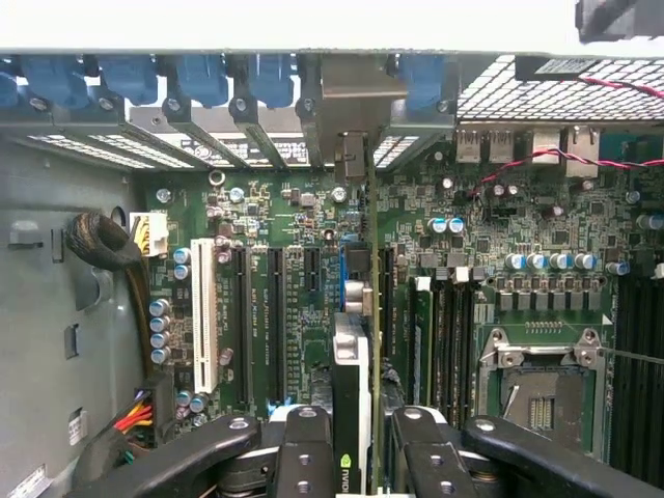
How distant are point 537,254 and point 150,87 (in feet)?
0.69

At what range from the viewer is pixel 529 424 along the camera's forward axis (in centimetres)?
24.2

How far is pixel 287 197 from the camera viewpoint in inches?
9.17

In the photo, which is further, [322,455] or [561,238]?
[561,238]

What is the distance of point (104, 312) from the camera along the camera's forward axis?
0.20 meters

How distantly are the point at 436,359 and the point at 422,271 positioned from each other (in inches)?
2.04

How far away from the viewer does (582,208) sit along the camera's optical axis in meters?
0.23

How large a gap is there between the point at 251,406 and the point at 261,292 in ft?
0.22

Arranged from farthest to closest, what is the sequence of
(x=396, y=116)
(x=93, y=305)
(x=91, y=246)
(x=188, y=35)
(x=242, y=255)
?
(x=242, y=255) > (x=93, y=305) > (x=91, y=246) > (x=396, y=116) > (x=188, y=35)

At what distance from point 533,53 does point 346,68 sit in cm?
4.8

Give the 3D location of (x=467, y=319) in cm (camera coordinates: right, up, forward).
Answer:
(7.9, -3.8, 23.6)

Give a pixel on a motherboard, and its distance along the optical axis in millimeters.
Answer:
(301, 269), 236 millimeters

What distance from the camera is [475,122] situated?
0.20 meters

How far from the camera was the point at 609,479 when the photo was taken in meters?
0.08

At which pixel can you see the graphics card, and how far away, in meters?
(353, 364), 0.123 meters

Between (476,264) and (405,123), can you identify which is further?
(476,264)

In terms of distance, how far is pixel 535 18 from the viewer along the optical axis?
8.2 cm

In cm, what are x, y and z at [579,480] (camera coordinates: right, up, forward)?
(4.8, -4.4, 7.9)

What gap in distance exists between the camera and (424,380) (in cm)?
23.1
